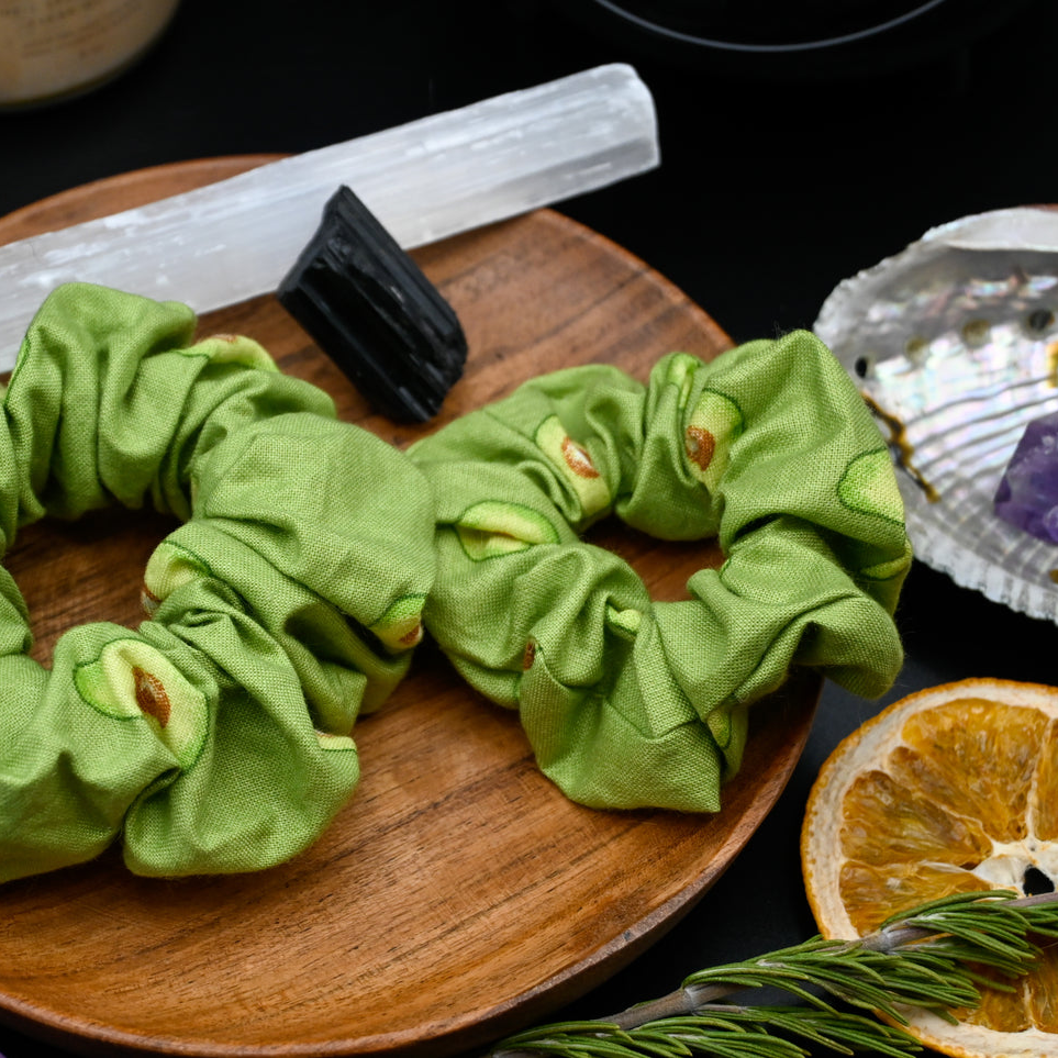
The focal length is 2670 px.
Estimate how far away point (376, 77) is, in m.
0.530
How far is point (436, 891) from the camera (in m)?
0.413
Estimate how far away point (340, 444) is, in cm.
41.2
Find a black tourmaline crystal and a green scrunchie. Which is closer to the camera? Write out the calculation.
Black tourmaline crystal: pixel (375, 313), depth ≈ 44.9 cm
Green scrunchie: pixel (110, 693), depth ≈ 39.0 cm
Compare the depths: 39.0 < 44.9
Closer: green scrunchie
